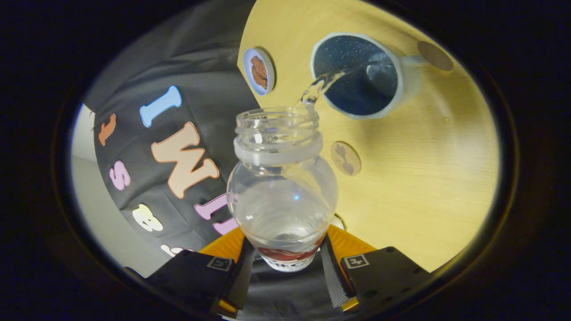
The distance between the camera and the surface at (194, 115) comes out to 573 millimeters.
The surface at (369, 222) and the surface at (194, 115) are 875 millimeters apart.
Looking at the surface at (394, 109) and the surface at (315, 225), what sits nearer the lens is the surface at (315, 225).
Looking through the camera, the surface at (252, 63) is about 343 millimeters away.
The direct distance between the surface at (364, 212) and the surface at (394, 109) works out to 319 millimeters.
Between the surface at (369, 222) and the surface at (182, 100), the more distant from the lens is the surface at (182, 100).
